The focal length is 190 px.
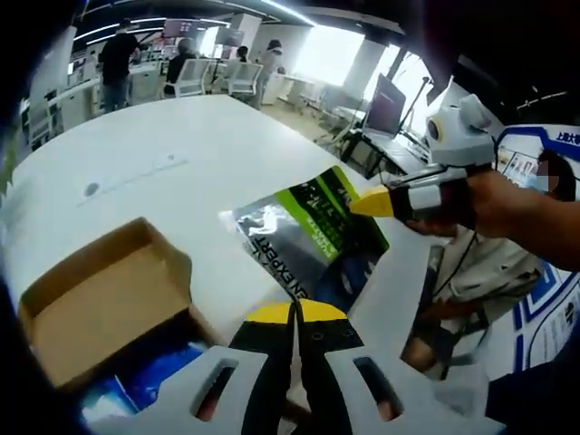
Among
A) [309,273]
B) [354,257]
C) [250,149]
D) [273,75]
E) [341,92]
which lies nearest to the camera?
[309,273]

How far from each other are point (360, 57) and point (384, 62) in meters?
0.61

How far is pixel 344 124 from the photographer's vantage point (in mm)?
2070

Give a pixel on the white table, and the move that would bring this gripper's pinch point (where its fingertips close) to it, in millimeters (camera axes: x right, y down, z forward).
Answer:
(181,145), offset (-297, -233, 284)

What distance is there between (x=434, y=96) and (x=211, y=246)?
5.894 feet

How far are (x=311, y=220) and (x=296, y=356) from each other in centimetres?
17.0

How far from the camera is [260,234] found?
142mm

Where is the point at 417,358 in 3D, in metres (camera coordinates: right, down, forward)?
(0.418, 0.495, 0.424)

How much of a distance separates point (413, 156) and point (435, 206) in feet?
2.63

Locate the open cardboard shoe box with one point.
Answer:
[95,309]

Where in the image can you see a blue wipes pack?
(149, 385)

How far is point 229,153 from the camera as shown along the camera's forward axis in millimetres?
444

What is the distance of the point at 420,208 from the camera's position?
0.16 metres

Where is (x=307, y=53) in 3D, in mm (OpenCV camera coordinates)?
(268, -4136, 3552)

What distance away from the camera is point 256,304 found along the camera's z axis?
225 mm

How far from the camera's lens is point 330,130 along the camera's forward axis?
7.412ft

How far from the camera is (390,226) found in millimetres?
457

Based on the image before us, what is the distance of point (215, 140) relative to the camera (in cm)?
47.0

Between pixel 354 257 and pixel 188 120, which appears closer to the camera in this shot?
pixel 354 257
